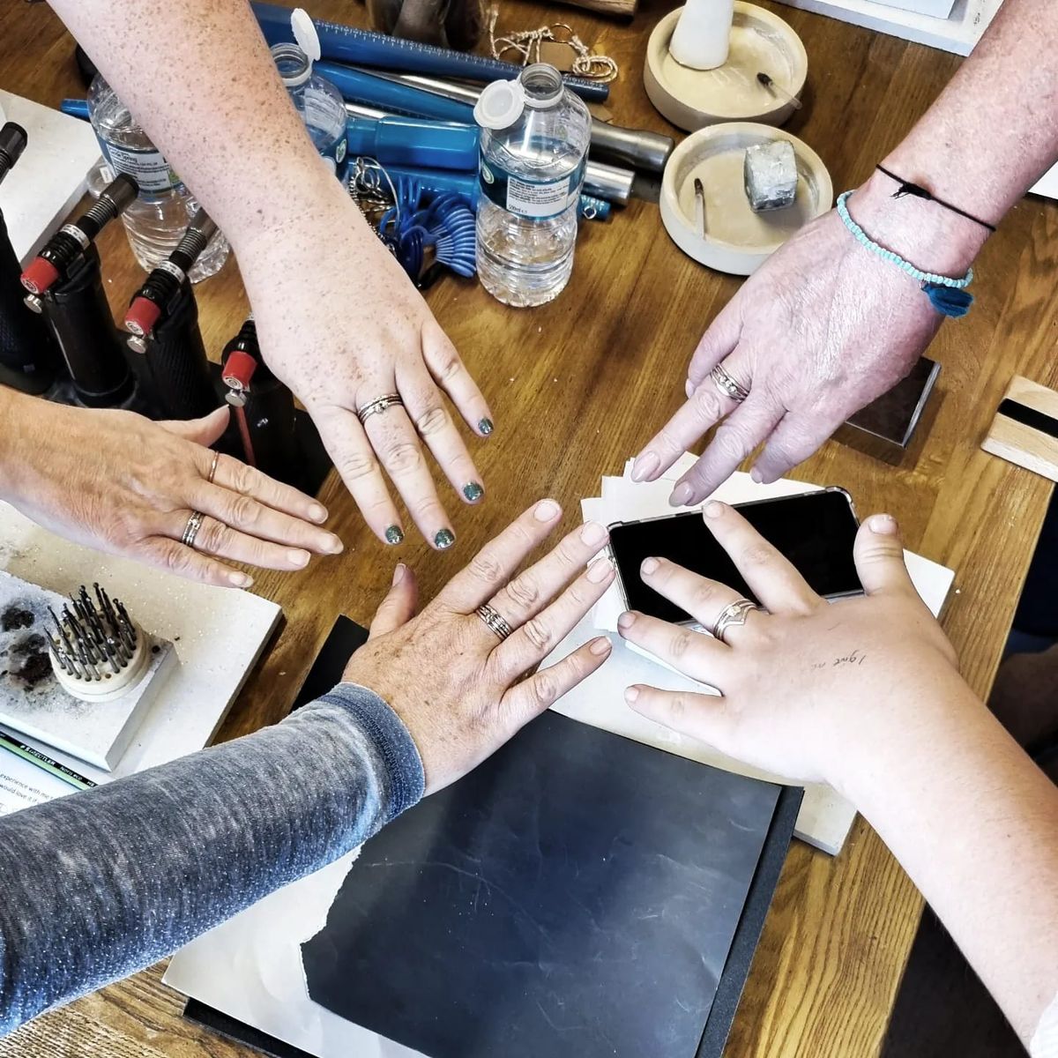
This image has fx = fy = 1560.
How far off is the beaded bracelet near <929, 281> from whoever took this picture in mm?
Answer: 803 mm
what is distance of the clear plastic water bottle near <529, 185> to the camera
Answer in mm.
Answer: 863 mm
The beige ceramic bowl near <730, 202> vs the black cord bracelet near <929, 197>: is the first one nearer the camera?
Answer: No
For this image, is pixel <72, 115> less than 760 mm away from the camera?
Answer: No
